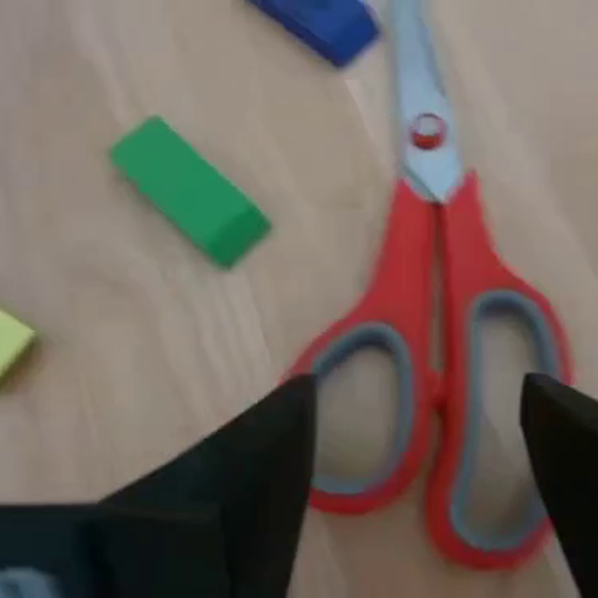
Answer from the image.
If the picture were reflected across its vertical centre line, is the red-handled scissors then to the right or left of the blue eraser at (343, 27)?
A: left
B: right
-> A
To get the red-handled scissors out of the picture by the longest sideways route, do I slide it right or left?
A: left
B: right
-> A
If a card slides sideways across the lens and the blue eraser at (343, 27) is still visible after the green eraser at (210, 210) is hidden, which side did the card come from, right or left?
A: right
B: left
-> B
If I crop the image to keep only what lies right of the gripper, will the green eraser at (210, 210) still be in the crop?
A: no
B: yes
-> A
